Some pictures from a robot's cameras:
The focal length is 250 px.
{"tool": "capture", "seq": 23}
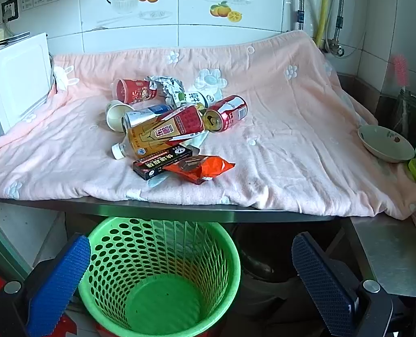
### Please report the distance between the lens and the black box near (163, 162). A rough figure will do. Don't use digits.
seventeen inches

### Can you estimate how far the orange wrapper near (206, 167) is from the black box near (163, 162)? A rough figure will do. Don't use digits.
four inches

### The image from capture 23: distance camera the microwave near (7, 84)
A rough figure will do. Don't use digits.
eighteen inches

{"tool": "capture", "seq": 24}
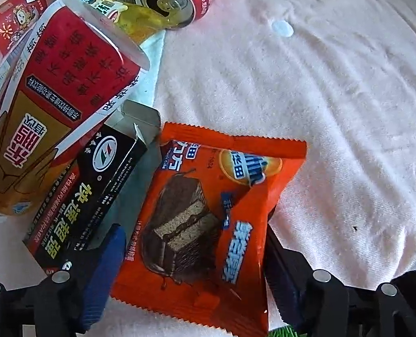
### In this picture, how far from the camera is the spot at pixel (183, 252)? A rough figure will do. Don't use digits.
four inches

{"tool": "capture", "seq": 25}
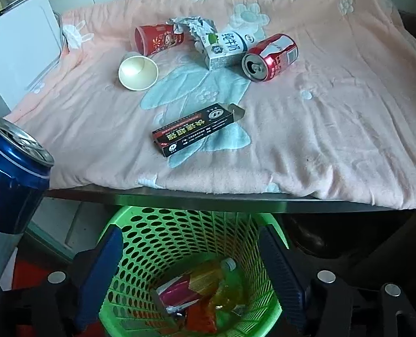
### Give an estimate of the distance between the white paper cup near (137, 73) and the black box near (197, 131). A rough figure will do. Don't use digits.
eight inches

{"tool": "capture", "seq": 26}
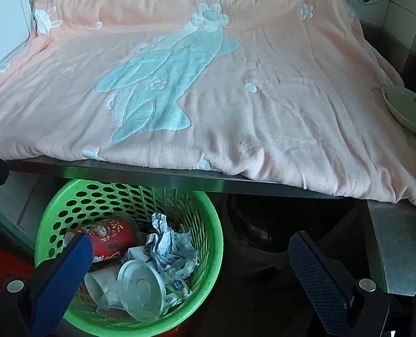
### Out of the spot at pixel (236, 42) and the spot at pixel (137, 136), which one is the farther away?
the spot at pixel (236, 42)

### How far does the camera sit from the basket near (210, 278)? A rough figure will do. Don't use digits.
eleven inches

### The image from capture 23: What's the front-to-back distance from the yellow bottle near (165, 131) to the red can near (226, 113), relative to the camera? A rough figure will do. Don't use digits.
four inches

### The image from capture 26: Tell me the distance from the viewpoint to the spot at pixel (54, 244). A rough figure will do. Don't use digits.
twelve inches

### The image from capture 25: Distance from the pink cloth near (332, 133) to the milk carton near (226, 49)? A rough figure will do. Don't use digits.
ten inches

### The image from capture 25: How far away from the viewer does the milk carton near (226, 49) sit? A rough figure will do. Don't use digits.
seventeen inches

